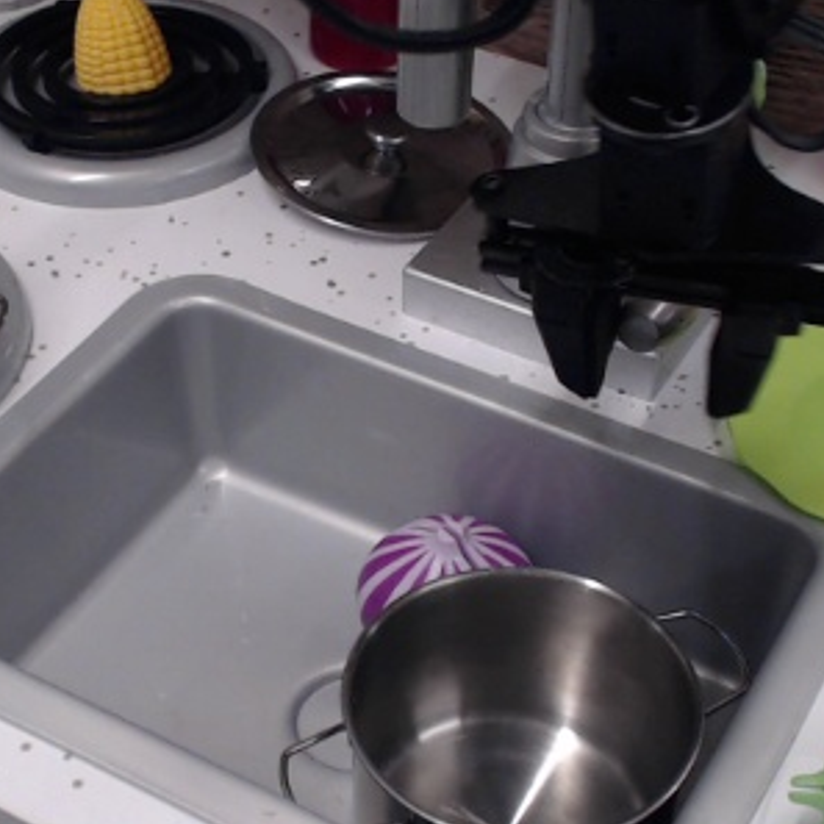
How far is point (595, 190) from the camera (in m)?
0.436
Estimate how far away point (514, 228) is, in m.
0.457
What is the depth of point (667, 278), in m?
0.443
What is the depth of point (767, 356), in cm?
43.9
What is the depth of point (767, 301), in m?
0.426
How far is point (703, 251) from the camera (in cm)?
42.0
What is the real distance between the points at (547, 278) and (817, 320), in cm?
7.0
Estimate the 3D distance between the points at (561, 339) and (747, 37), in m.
0.116
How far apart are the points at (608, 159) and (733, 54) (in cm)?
4.1
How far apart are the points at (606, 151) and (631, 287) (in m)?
0.055
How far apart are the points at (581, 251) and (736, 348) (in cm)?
4.8
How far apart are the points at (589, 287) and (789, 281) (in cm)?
5.2
